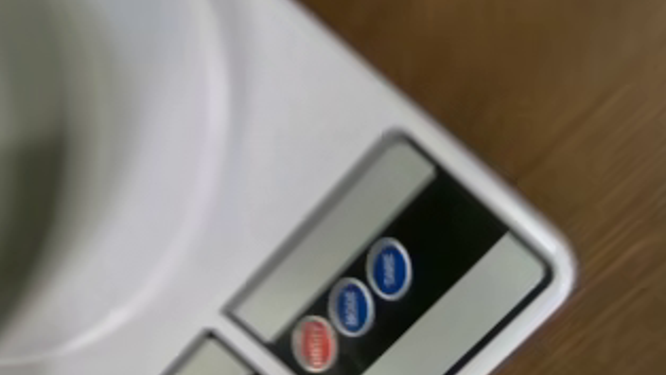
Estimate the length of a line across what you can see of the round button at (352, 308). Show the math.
True size ≈ 1.6 cm
Edge pixels: (352, 278), (352, 335)
Size in the image = 335 − 278 = 57 px
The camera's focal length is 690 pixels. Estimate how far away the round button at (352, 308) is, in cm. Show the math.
Distance from the camera = focal length × true size / size in the image = 690 × 1.6 / 57 = 19.4 cm
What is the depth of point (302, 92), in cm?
17.7
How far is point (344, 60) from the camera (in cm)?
17.5
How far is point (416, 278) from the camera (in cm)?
17.8
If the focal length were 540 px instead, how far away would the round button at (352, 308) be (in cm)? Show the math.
Distance from the camera = focal length × true size / size in the image = 540 × 1.6 / 57 = 15.2 cm
